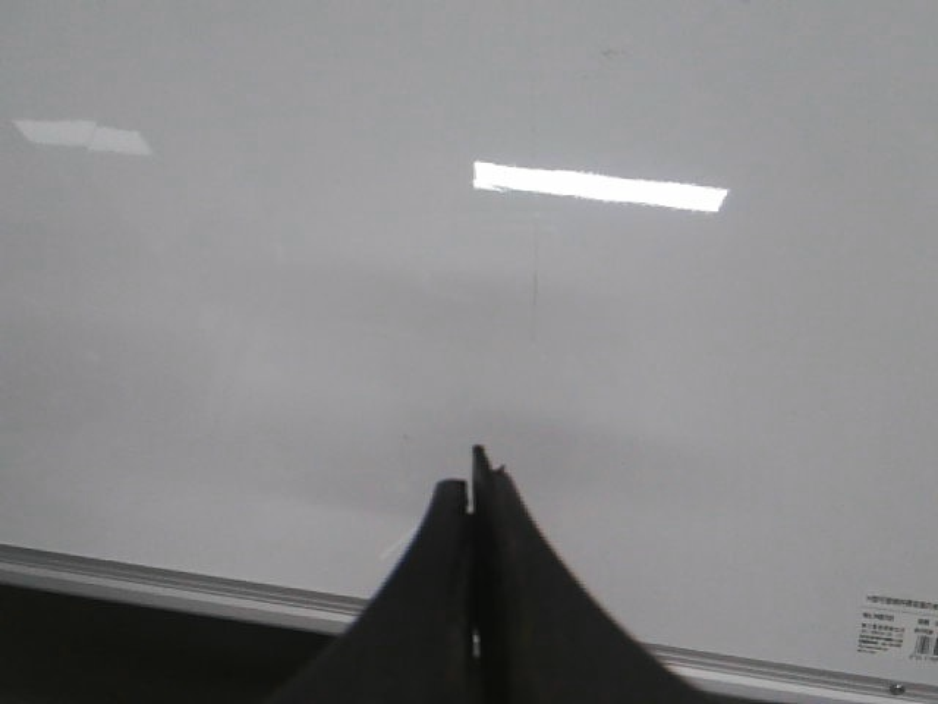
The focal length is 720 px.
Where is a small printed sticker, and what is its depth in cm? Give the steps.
Position in the image: (897, 622)
Endpoints: (896, 656), (903, 599)
Size in pixels = √((903 − 896)² + (656 − 599)²) = 57 px
Physical size ≈ 2.8 cm
Distance from the camera = focal length × physical size ÷ size in pixels = 720 × 2.8 ÷ 57 = 35.4 cm
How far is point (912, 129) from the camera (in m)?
0.292
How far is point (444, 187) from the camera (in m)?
0.310
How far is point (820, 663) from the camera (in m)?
0.336
